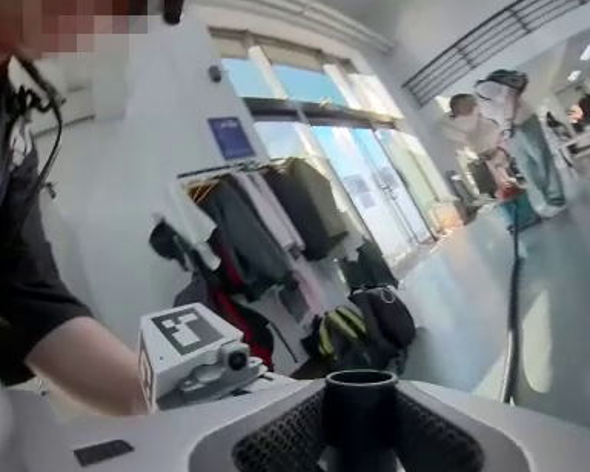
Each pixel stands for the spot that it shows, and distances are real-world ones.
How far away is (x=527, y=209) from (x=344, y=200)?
77.23 inches

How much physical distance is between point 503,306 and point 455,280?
71.0cm

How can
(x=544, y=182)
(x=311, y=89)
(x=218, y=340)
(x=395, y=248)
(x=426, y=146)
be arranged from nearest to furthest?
(x=218, y=340)
(x=544, y=182)
(x=395, y=248)
(x=311, y=89)
(x=426, y=146)

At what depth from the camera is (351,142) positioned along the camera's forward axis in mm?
3350

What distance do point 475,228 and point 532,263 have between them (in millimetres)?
2047

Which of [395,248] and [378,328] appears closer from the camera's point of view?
[378,328]

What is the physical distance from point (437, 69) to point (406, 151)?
2.467m

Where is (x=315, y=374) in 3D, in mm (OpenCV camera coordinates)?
(99, 916, 1386)

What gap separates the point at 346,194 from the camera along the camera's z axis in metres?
2.816

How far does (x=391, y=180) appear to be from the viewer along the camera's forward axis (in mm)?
3494

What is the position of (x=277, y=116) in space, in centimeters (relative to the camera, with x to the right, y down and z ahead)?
(-26.4, -147.5, 286.2)

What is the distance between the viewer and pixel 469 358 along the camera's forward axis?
671mm

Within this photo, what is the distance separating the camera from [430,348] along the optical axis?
0.927 m

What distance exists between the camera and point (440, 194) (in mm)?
4053

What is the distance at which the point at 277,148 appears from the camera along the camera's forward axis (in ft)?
8.817

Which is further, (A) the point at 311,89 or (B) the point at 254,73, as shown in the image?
(A) the point at 311,89

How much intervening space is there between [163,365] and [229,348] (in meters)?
0.058

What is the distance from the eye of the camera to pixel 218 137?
1.890 m

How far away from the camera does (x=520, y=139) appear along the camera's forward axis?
4.497ft

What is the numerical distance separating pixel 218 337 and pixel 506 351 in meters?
0.973

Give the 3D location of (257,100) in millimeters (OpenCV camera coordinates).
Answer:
(-501, -1598, 2724)

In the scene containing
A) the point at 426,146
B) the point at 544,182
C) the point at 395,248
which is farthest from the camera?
the point at 426,146

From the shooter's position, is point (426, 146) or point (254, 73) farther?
point (426, 146)
